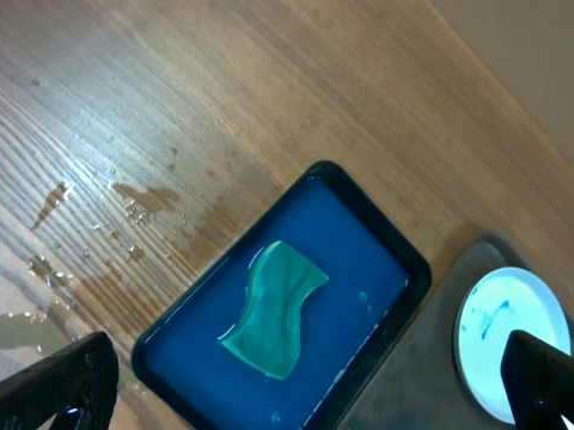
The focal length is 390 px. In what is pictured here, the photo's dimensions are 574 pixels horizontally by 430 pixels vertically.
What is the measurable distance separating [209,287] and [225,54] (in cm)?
25.5

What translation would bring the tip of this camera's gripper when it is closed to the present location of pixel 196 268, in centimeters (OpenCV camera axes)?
(-9.2, 1.8, 28.6)

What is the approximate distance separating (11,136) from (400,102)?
42.3cm

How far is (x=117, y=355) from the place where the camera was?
34.8cm

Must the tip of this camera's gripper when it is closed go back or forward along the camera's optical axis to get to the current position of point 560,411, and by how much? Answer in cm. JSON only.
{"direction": "back", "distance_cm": 2.3}

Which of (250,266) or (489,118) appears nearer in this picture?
(250,266)

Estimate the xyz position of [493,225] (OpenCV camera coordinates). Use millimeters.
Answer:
(278, 14, 505)

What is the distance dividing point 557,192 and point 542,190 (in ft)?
0.11

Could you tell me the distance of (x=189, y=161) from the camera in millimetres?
399

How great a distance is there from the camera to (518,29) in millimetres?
495

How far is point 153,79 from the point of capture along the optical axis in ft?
1.33

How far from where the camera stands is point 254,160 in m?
0.42

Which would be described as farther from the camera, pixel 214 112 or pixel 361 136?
pixel 361 136

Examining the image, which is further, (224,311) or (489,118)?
(489,118)

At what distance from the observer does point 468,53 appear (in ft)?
1.82

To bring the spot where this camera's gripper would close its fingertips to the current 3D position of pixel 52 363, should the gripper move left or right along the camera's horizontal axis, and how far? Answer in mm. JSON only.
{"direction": "left", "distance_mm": 51}

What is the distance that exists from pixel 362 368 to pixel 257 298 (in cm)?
13.8

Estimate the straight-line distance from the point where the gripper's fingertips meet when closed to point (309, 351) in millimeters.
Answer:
321

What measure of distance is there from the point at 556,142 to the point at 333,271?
429mm

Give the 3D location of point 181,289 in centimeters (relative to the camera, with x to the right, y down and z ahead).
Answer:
(-9.9, 7.1, 37.3)

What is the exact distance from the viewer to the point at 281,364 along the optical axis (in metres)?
0.38

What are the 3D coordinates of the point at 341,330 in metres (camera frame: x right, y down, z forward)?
(0.059, 0.123, 0.412)

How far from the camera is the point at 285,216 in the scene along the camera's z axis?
41.7 centimetres

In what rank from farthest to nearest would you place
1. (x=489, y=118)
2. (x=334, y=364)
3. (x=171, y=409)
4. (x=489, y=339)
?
(x=489, y=118), (x=489, y=339), (x=334, y=364), (x=171, y=409)

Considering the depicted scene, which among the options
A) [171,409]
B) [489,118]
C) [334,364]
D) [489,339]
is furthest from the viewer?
[489,118]

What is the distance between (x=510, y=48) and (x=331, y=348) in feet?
1.54

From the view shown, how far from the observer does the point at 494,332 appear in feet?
1.53
